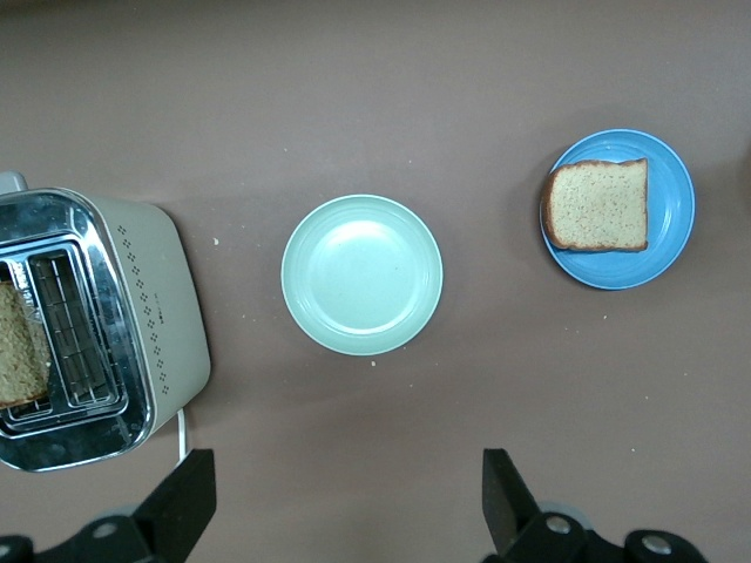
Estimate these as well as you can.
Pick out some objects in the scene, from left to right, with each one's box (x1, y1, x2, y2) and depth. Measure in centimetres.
1. bread slice: [0, 282, 50, 408], 40.0 cm
2. white toaster: [0, 172, 210, 472], 39.5 cm
3. mint green plate: [282, 195, 442, 355], 57.7 cm
4. bread slice: [541, 158, 648, 251], 54.5 cm
5. blue plate: [542, 129, 695, 290], 56.6 cm

